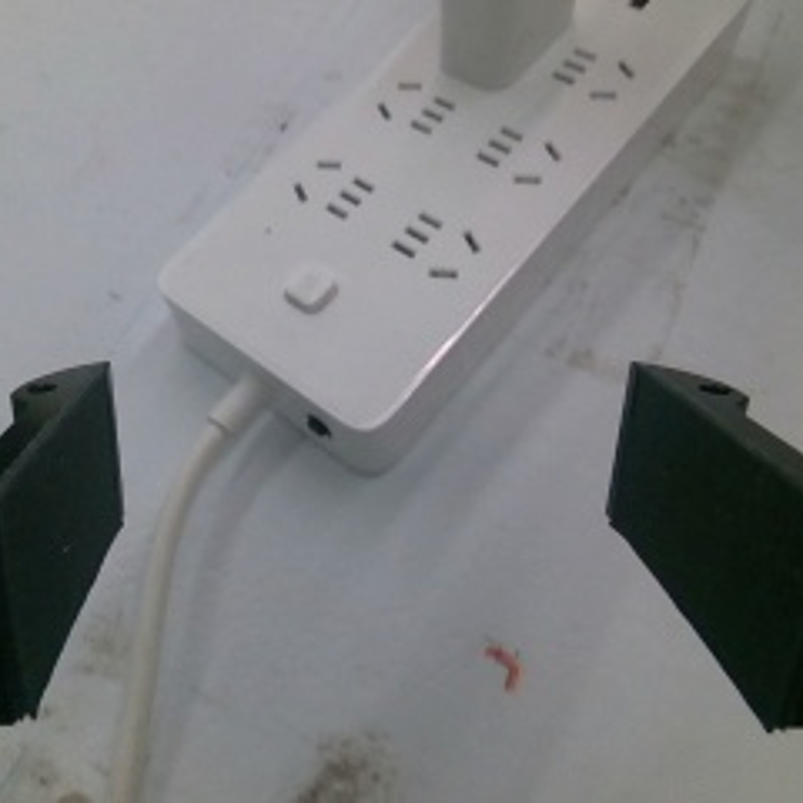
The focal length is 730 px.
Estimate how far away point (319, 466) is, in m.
0.21
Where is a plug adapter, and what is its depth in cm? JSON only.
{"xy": [346, 289], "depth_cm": 20.4}
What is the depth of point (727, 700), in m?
0.16
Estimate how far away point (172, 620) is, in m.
0.19
